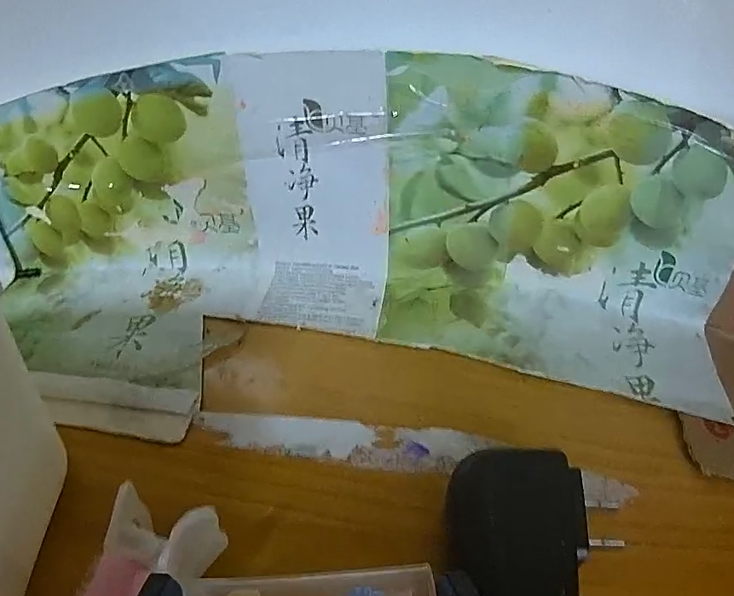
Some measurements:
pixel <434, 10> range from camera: 166 mm.
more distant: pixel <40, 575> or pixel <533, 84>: Pixel <533, 84>.
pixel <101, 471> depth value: 159 mm.
